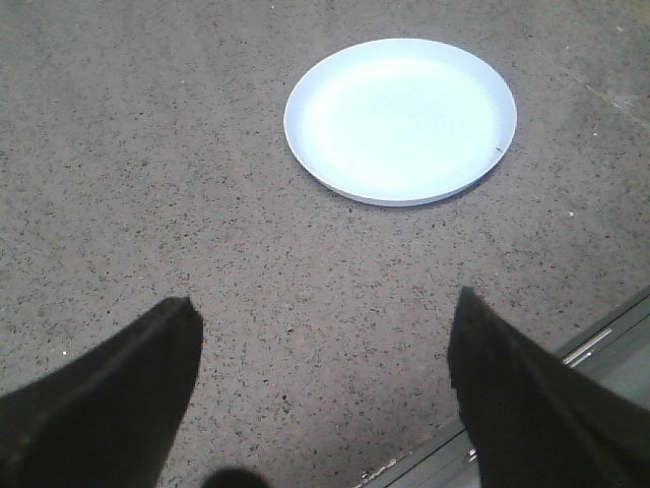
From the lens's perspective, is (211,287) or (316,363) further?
(211,287)

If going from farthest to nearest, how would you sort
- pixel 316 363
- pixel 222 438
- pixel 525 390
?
pixel 316 363, pixel 222 438, pixel 525 390

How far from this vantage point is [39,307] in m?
0.351

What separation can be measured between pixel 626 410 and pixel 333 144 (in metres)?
0.349

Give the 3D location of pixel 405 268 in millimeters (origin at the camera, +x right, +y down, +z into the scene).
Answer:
(55, 32, 340)

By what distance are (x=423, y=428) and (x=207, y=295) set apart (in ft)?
0.535

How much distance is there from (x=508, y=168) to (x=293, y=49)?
0.792 feet

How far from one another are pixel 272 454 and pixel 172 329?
21.2 cm

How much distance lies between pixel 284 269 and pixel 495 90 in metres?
0.227

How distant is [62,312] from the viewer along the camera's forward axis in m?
0.347

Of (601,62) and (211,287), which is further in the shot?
(601,62)

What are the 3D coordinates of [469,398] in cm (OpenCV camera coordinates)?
(3.0, 3.7, 10.5)

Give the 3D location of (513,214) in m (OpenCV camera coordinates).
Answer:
(0.134, -0.005, 0.358)

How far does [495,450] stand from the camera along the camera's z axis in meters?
0.094

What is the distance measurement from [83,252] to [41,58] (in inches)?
10.68

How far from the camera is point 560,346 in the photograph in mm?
303

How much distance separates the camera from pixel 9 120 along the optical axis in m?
0.470

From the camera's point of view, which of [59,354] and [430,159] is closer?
[59,354]

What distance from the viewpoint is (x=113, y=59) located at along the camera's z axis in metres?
0.511

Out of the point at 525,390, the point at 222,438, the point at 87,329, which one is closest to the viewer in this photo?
the point at 525,390

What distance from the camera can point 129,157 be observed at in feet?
1.401

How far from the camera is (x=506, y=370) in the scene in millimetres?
90

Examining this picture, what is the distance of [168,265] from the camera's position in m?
0.360
